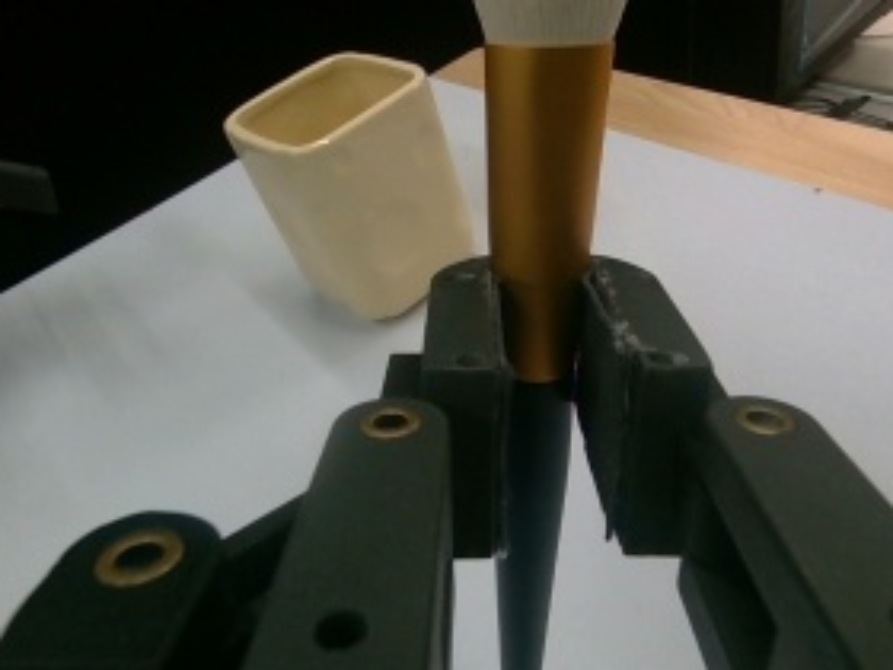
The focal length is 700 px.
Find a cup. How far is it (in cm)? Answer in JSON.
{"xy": [339, 135], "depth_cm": 30.0}
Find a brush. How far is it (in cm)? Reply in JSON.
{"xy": [550, 1], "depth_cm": 7.7}
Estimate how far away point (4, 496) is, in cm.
34.7
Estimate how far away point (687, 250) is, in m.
0.36
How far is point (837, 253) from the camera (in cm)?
33.7
